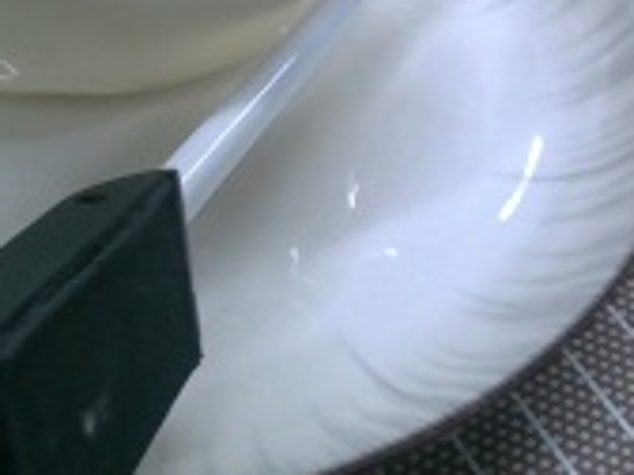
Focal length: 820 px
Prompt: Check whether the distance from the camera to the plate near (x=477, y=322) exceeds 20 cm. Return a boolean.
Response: False

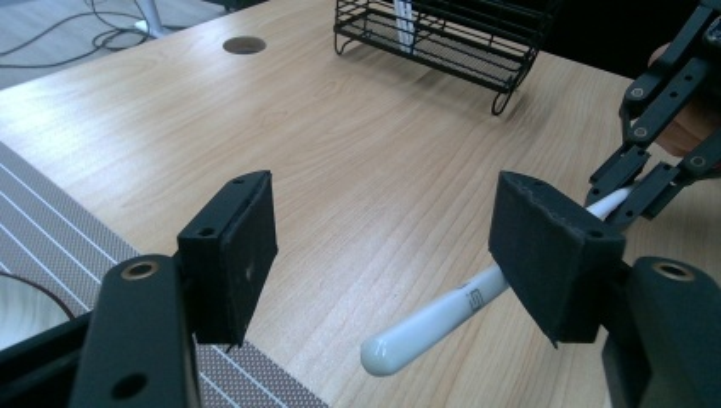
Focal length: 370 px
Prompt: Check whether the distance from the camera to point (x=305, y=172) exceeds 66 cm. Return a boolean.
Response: False

